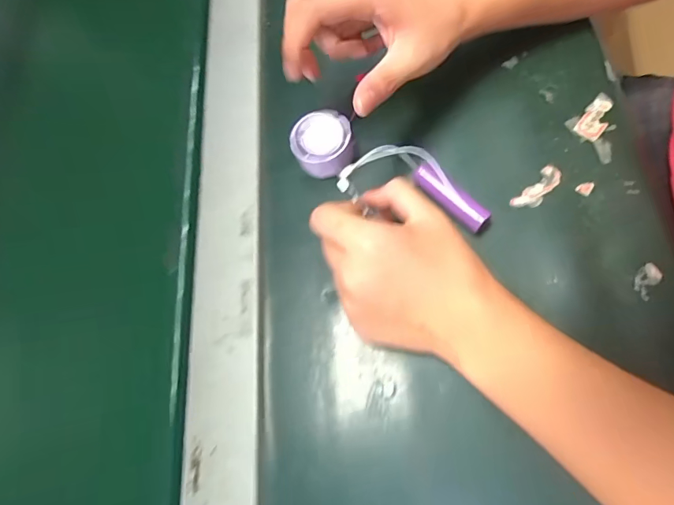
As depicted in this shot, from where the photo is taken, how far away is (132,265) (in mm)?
899

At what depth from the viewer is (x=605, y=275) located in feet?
0.982

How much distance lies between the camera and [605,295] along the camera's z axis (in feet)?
0.967

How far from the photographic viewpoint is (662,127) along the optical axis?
416 mm

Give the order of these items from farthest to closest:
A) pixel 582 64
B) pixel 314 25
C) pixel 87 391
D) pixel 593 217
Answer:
pixel 87 391 > pixel 582 64 > pixel 593 217 > pixel 314 25

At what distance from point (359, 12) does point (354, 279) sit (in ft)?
0.572

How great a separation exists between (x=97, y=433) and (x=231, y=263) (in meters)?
0.664

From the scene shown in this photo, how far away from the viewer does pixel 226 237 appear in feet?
1.217

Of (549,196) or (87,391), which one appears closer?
(549,196)

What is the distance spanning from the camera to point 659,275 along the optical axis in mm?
289

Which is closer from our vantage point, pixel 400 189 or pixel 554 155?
pixel 400 189

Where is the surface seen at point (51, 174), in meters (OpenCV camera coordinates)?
(-0.465, -0.134, 0.793)

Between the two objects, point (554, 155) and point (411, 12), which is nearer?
point (411, 12)

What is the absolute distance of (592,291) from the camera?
29.7 centimetres

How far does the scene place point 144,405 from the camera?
88.9 cm

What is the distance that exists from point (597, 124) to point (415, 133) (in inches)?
5.75

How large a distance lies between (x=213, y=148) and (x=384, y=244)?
0.209m

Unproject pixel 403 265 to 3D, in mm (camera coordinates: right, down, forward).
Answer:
(41, 7, 265)

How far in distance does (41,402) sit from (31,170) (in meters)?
0.387

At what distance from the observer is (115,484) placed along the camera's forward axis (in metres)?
0.833

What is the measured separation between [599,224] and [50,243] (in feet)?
2.811

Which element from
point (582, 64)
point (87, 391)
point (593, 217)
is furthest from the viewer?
point (87, 391)

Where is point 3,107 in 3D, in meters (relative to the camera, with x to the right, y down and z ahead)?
(-0.490, -0.220, 0.712)
